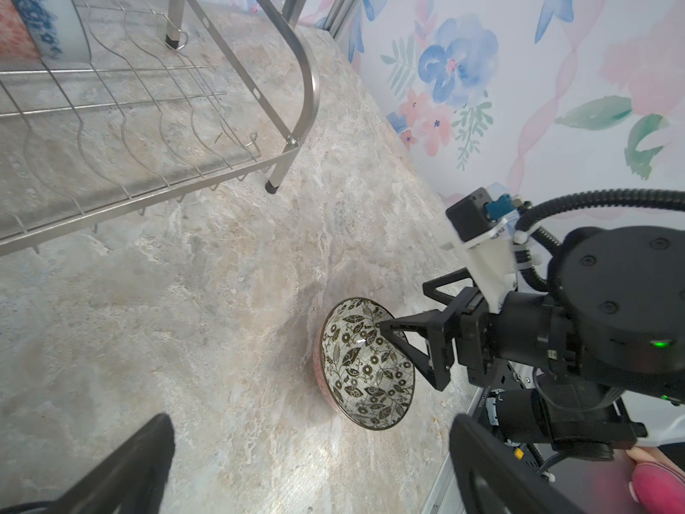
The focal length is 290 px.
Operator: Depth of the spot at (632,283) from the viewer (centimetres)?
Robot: ~16.3 centimetres
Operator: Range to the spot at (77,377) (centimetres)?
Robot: ~19.2 centimetres
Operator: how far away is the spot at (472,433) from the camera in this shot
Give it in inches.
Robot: ~3.5 inches
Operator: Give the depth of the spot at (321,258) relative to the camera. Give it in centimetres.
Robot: ~37.8 centimetres
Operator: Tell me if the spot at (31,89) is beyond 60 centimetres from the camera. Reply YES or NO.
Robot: NO
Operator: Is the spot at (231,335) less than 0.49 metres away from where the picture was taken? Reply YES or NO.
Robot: YES
